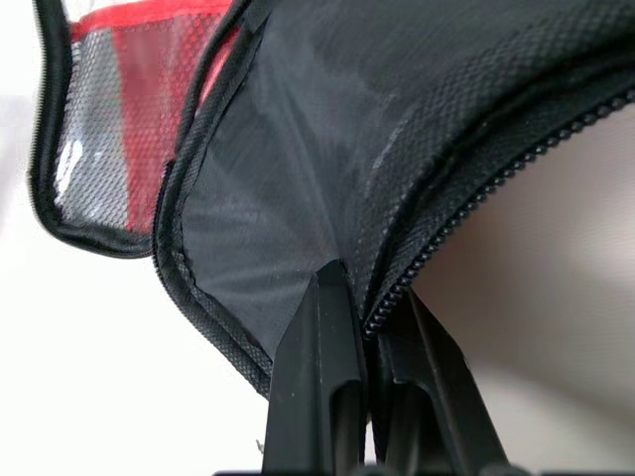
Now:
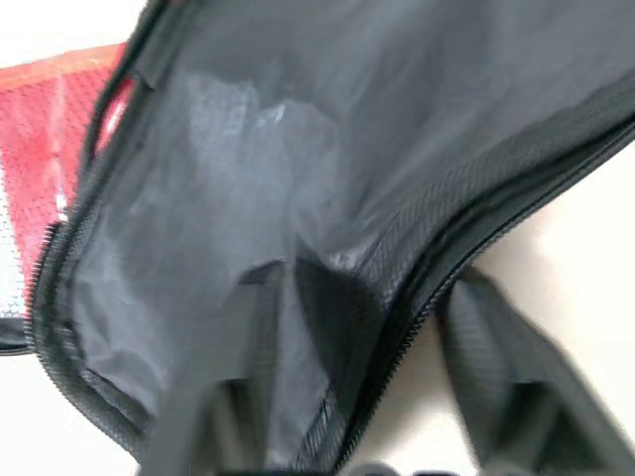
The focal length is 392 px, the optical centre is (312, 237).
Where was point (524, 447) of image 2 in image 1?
on the gripper
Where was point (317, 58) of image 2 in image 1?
out of view
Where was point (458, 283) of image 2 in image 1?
on the gripper
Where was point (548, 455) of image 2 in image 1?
on the gripper
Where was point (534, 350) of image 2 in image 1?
on the gripper
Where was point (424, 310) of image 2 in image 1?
on the gripper
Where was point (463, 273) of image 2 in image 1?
on the gripper
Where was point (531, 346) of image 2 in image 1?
on the gripper
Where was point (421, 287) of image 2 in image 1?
on the gripper
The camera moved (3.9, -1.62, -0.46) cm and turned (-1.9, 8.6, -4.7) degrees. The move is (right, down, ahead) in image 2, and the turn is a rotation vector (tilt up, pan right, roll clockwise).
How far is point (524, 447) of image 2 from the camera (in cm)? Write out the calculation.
Match in image 1: it moves with the camera, so can't triangulate
Depth by eye ≈ 6.4 cm
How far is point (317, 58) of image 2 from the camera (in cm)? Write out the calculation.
Match in image 1: out of view, so can't triangulate
Depth by eye ≈ 11.2 cm
